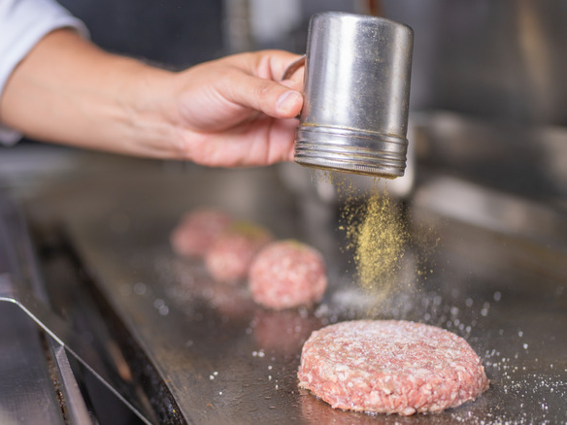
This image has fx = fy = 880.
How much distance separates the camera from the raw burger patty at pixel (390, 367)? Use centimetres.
about 51.6 cm

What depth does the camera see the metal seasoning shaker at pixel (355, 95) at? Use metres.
about 0.496 m

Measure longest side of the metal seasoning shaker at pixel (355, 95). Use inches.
about 3.5 in

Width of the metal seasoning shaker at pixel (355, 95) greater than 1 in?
yes

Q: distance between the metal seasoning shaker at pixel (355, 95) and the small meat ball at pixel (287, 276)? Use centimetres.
about 21.8 cm

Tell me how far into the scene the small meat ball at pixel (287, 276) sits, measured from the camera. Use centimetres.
about 68.0 cm

